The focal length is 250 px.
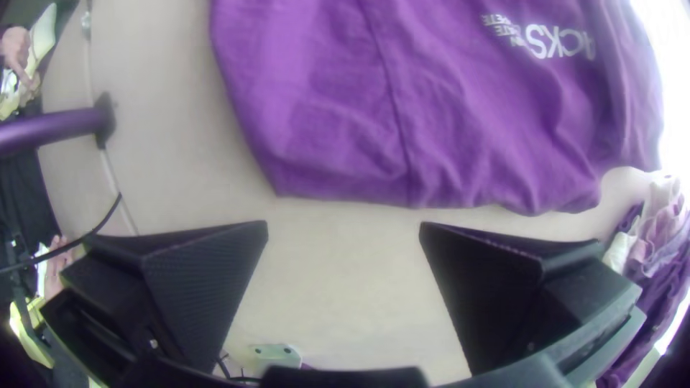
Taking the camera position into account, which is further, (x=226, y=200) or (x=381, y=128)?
(x=226, y=200)

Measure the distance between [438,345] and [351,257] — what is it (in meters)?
0.152

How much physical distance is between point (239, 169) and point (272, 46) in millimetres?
86

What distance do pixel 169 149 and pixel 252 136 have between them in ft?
0.282

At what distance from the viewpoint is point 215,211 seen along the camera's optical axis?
17.1 centimetres

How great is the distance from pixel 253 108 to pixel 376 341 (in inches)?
8.97

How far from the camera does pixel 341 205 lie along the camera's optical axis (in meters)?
0.164

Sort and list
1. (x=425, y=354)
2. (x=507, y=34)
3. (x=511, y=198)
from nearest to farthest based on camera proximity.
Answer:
(x=507, y=34)
(x=511, y=198)
(x=425, y=354)

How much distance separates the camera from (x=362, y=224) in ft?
0.543

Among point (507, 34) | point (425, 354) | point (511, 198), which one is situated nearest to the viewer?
point (507, 34)

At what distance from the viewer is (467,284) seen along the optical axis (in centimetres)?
6.7

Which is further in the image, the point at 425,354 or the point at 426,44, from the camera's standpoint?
the point at 425,354

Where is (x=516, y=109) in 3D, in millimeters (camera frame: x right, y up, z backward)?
(121, 39, -142)

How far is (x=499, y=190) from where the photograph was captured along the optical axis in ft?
0.502

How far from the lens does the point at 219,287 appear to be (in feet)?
0.218

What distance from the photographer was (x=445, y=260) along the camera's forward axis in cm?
8.2

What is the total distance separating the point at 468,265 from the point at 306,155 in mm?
111

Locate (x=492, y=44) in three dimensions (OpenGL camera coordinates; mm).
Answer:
(102, 83, -134)

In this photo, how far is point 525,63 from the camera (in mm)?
134

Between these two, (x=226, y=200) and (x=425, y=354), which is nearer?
(x=226, y=200)

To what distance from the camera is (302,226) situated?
168 millimetres

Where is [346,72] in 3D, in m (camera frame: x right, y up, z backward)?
(0.000, 0.056, -0.144)

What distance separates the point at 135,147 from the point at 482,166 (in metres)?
0.288
